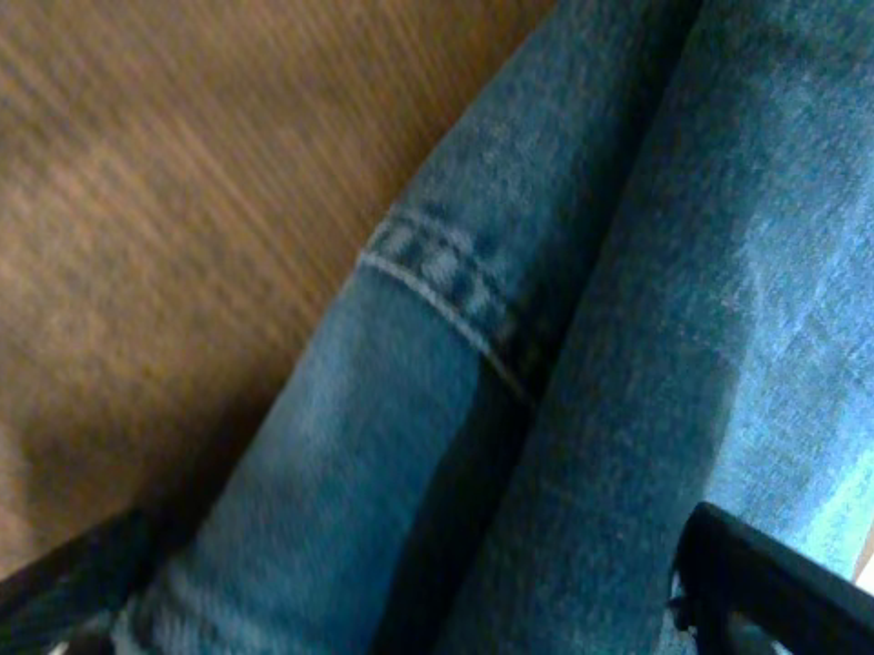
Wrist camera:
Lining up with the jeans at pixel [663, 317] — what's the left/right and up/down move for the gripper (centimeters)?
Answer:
3.5 centimetres right, 3.7 centimetres up
